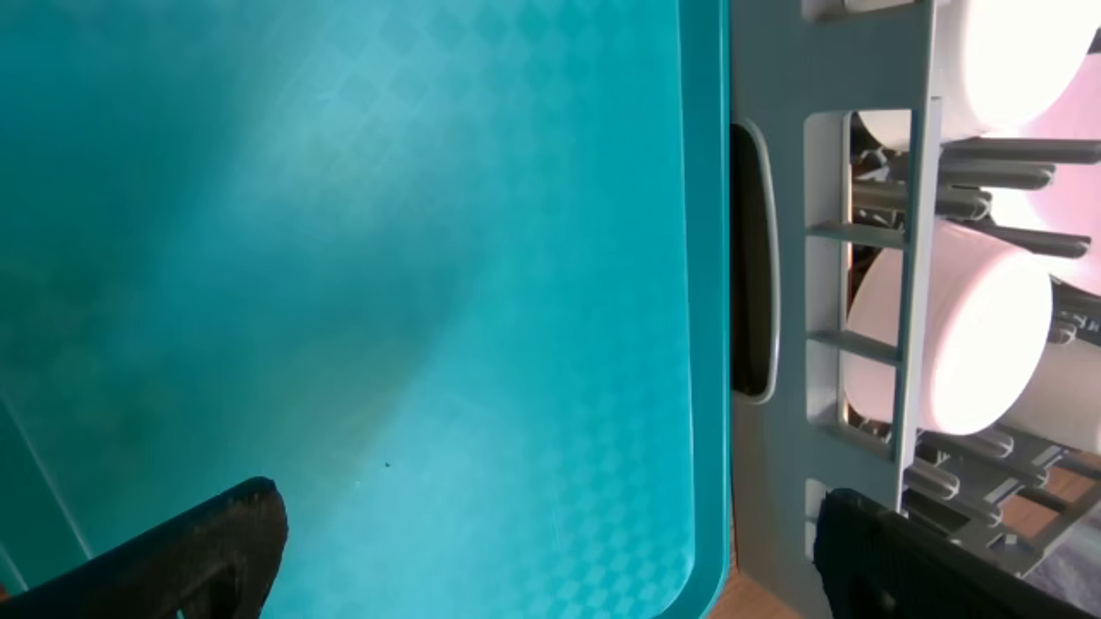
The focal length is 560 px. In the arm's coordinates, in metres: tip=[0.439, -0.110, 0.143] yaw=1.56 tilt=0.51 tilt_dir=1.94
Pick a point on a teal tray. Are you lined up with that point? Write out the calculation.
Teal tray: pixel (365, 260)
Going straight down, the gripper lands at: (378, 307)
Offset right in the picture ~ -0.003 m
Offset up in the picture ~ 0.019 m
Picture right, in the arm's axes = (cos(yaw), sin(yaw)) = (cos(1.56), sin(1.56)) = (0.011, 1.000)
Picture up, in the arm's axes = (-sin(yaw), cos(yaw)) = (-1.000, 0.011)
Move = offset right * picture right + offset up * picture up = -0.003 * (0.011, 1.000) + 0.019 * (-1.000, 0.011) = (-0.019, -0.003) m
Target = tip + move = (0.439, -0.110) + (-0.019, -0.003) = (0.420, -0.113) m
Distance to move = sqrt((-0.019)**2 + (-0.003)**2) = 0.019 m
Lined up (within 0.02 m)? 0.019 < 0.02, so yes
